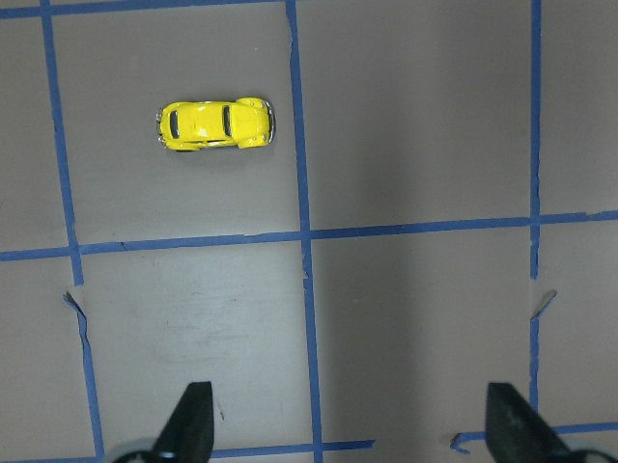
> Camera distance of pixel column 72, row 283 in m?
0.47
> How distant is pixel column 405, row 112 from pixel column 257, row 242 in m?
0.20
> need distance pixel column 186, row 41 to pixel column 72, row 283
Give it in m.
0.27
> Would you say pixel column 183, row 428 or pixel column 508, row 108 is farther from the camera?
pixel column 508, row 108
> So how far is pixel column 183, row 428 from pixel column 508, row 108 in m?
0.45
> How much distance separates the camera from pixel column 257, row 242 in m?
0.47
> Work out how far pixel column 405, row 112 is from the camera's viewpoint. Give it in m.
0.45
> How much distance separates the camera from pixel column 469, row 241 in m?
0.47
